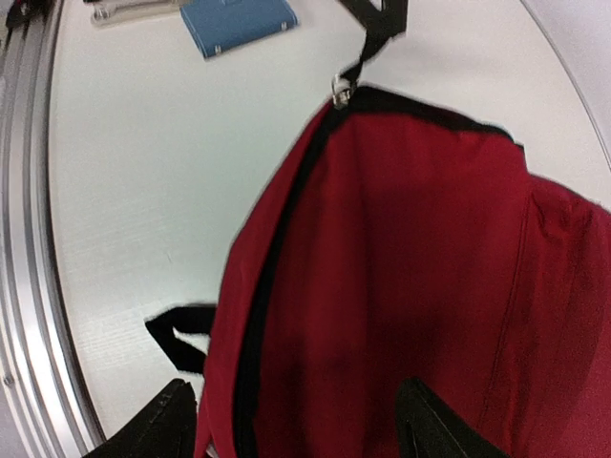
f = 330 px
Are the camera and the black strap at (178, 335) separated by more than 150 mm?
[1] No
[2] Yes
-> 2
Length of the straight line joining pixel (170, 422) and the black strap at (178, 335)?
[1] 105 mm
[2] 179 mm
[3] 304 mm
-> 2
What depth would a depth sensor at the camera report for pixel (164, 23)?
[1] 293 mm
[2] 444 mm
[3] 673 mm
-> 1
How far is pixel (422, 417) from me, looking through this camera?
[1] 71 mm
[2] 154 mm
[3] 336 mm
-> 1
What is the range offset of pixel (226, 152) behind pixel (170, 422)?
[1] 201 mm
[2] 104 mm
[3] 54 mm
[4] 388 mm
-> 1
